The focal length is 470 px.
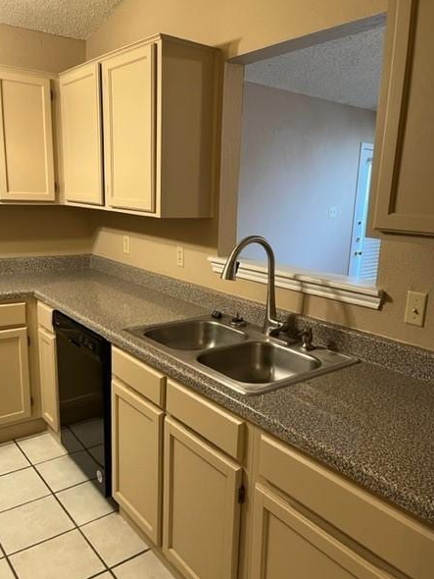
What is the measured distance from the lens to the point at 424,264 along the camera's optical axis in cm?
156

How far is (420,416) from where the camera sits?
1296 mm

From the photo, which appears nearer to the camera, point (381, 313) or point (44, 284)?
point (381, 313)

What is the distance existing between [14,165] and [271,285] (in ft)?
6.07

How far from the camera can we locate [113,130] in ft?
8.12

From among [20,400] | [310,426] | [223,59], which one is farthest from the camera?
[20,400]

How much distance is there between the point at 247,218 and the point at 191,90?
6.84ft

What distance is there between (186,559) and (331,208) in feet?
13.0

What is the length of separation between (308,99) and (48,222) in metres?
2.66

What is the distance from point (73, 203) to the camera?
2984mm

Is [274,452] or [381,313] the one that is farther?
[381,313]

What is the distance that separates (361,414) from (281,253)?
11.0ft

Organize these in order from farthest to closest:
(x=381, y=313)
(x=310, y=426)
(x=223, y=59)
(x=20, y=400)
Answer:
(x=20, y=400) > (x=223, y=59) > (x=381, y=313) > (x=310, y=426)

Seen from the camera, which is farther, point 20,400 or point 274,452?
point 20,400

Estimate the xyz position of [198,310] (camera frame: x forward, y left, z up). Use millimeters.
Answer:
(2399, 94, -107)

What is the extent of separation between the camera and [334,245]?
5.09 metres

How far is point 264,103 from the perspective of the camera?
4152 millimetres

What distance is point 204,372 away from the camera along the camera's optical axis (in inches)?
61.1

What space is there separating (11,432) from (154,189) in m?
1.70

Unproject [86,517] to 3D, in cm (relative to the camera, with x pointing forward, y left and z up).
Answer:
(216, 60, -105)

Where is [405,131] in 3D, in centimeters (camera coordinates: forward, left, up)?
(119, -47, 39)

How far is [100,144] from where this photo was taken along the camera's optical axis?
260cm

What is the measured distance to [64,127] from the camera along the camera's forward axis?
115 inches
